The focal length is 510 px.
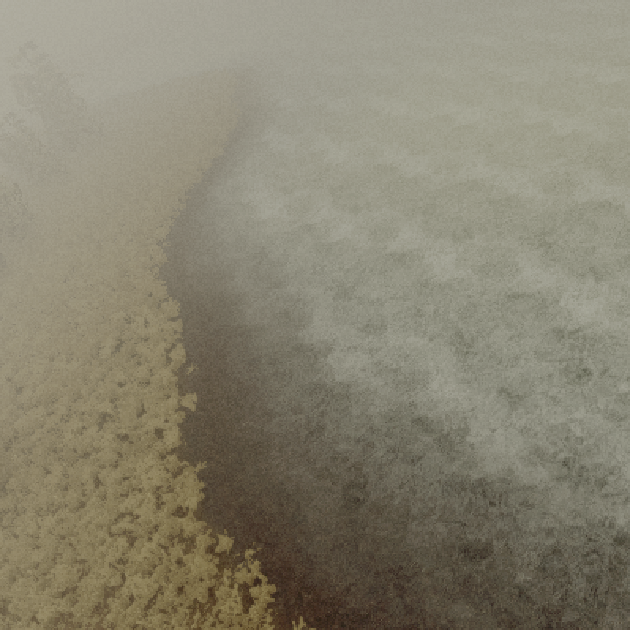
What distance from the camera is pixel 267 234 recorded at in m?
22.6

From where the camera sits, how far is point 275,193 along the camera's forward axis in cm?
2520

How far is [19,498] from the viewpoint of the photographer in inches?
628

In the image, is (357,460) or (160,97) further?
(160,97)

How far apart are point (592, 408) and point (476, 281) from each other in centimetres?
557

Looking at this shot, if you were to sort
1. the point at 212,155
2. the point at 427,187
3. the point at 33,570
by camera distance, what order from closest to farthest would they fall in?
the point at 33,570, the point at 427,187, the point at 212,155

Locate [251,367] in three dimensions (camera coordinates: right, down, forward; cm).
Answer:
(-197, 154, 1695)

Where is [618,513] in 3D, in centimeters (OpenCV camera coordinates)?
(622, 398, 1056)

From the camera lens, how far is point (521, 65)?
27.6 meters

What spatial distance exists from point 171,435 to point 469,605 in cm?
883

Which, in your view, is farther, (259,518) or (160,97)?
(160,97)

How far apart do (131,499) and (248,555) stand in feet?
12.3

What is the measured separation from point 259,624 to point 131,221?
2089 centimetres

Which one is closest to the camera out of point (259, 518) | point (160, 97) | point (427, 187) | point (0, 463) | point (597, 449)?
point (597, 449)

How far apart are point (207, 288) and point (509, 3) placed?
34.1 meters

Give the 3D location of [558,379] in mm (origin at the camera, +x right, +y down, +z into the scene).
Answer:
(6343, 1606, 13036)

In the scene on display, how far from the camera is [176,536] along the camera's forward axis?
13681mm

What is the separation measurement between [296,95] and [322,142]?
30.7ft

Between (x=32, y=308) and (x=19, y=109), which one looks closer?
(x=32, y=308)

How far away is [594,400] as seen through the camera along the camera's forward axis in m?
12.3

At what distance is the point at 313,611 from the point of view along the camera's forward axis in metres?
11.4
